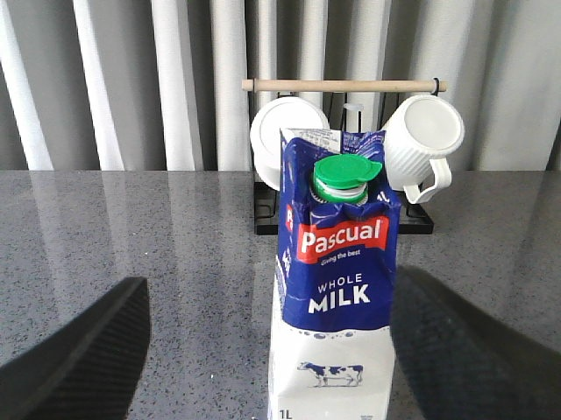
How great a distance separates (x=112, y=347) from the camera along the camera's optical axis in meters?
0.085

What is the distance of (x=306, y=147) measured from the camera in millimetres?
242

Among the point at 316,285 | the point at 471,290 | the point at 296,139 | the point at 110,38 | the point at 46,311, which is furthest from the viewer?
the point at 110,38

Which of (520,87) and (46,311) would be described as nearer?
(46,311)

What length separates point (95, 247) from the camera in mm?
500

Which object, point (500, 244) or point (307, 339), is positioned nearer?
point (307, 339)

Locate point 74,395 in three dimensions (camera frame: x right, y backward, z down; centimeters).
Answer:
(-3.4, -7.1, 3.4)

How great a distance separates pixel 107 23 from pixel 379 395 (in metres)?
0.575

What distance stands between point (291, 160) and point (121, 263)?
31.2 cm

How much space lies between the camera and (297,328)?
0.235 metres

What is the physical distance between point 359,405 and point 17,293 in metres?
0.347

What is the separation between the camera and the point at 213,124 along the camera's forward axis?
69.2cm

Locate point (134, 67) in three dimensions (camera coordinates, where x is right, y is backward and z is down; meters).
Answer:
(-0.218, -0.643, -0.183)

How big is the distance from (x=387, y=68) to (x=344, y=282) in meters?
0.495

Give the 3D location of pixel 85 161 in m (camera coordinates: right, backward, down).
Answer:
(-0.325, -0.719, -0.049)

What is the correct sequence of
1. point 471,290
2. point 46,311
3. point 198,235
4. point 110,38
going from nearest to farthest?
point 46,311
point 471,290
point 198,235
point 110,38

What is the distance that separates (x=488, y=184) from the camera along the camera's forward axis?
2.246 feet

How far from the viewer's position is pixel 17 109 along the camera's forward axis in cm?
65.6

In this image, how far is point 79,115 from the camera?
2.252ft

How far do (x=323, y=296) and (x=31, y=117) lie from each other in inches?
24.01

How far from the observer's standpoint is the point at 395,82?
0.519m

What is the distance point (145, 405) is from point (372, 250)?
211 millimetres

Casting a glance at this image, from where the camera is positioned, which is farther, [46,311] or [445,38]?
[445,38]
